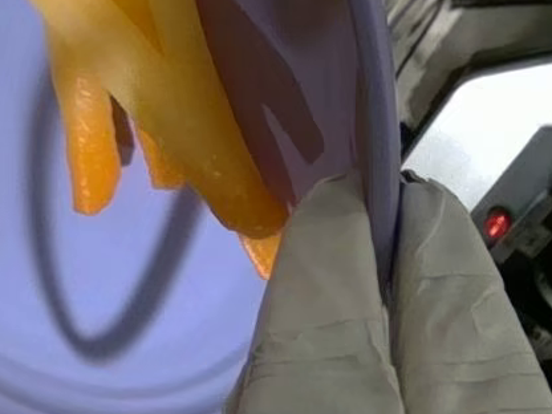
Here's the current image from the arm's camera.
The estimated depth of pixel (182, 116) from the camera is 13.6 cm.
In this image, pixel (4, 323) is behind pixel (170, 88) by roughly 5.7 cm.
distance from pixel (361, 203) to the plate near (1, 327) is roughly 11.3 cm
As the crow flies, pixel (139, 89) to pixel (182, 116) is 0.8 cm.
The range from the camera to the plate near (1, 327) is 19.4 cm.
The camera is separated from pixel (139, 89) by 13.6 cm.
